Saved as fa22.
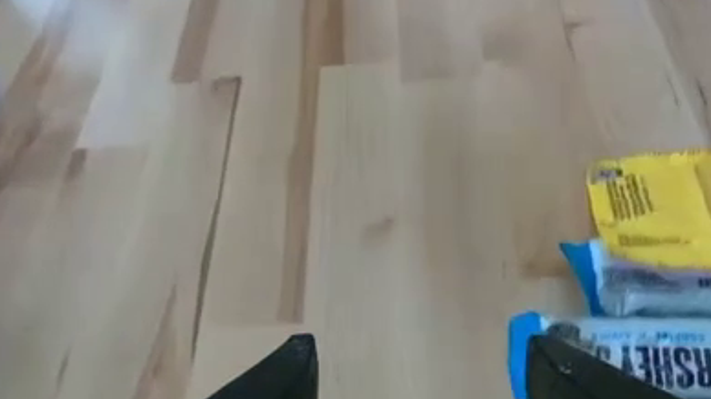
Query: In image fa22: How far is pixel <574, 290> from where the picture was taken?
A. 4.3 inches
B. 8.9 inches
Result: B. 8.9 inches
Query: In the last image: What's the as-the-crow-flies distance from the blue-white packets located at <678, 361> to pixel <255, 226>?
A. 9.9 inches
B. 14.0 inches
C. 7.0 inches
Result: C. 7.0 inches
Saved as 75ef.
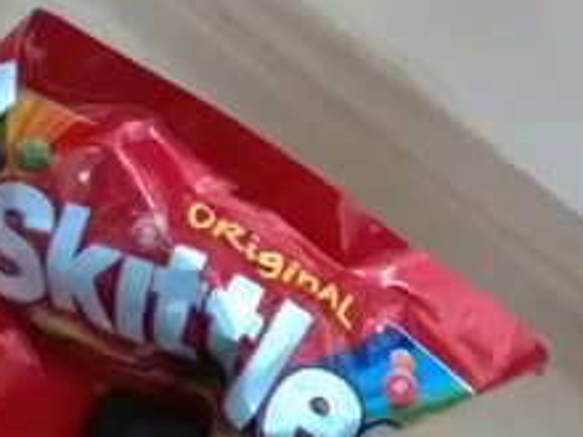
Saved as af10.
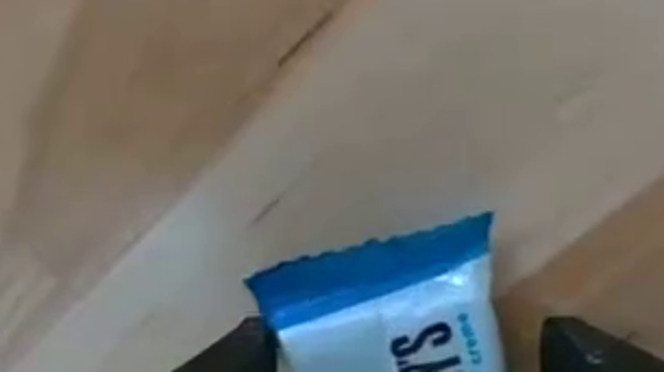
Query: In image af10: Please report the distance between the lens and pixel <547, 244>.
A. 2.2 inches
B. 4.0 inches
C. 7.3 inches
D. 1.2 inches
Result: B. 4.0 inches
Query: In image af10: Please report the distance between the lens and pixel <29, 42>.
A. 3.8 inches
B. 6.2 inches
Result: A. 3.8 inches
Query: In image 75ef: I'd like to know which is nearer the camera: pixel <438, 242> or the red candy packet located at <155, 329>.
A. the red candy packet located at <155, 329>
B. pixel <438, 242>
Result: A. the red candy packet located at <155, 329>
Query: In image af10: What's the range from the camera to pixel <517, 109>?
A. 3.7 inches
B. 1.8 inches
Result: A. 3.7 inches
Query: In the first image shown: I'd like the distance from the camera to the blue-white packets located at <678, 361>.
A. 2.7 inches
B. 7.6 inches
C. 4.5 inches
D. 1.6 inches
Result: B. 7.6 inches
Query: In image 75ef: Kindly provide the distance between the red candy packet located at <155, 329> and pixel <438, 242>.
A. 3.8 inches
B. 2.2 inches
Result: B. 2.2 inches
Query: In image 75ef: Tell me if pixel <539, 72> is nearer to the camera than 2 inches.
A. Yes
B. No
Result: B. No
